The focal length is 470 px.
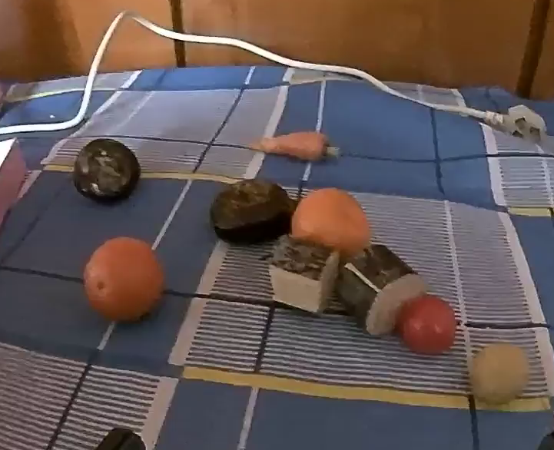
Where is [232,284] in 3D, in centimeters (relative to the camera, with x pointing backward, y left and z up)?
(-24.0, 2.3, -3.0)

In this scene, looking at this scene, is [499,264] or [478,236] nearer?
[499,264]

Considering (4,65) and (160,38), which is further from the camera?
(4,65)

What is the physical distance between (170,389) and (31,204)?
0.639 ft

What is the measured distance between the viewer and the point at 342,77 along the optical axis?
1.429 ft

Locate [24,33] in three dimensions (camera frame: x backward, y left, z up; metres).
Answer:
(-0.514, 0.331, 0.256)

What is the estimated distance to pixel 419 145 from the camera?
13.43 inches

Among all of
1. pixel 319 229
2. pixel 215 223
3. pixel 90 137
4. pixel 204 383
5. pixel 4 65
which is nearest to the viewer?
pixel 204 383

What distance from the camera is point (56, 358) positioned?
0.659ft

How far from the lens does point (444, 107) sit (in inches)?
15.61

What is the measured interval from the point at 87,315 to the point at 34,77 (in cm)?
46.4

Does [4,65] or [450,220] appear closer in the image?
[450,220]

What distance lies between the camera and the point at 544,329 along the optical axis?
205 mm

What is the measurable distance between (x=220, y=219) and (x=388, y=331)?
0.111 metres

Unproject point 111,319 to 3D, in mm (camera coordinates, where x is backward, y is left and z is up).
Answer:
(-221, 83, -44)

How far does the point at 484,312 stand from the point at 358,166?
0.491 ft

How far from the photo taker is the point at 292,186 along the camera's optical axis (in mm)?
310

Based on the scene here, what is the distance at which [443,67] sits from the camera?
0.467 metres

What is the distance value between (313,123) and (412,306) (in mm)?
223

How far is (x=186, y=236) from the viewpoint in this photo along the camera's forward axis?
0.272 meters

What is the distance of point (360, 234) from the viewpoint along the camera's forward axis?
0.236 m

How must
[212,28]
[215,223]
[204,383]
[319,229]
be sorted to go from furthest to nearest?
[212,28] > [215,223] > [319,229] > [204,383]

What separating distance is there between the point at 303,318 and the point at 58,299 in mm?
131
